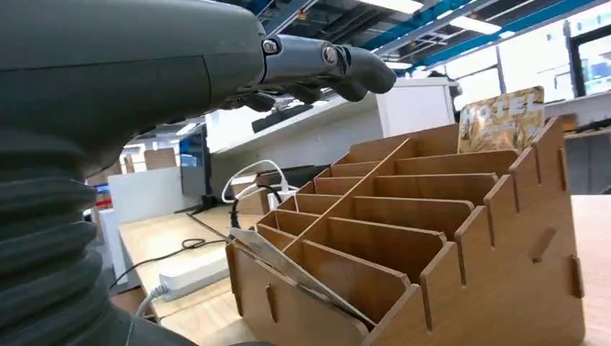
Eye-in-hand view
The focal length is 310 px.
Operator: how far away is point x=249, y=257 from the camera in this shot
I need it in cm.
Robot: Depth: 23.2 cm.
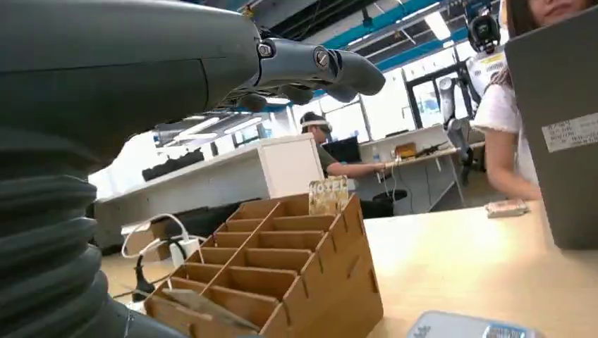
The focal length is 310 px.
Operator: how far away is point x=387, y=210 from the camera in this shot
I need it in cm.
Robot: Depth: 221.9 cm.
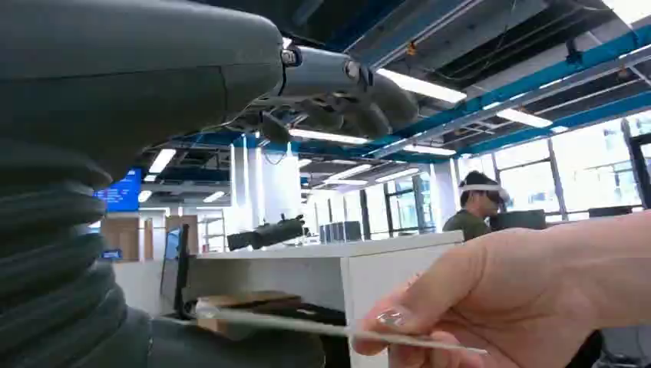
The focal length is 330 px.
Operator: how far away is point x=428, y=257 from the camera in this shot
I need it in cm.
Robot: Depth: 43.9 cm.
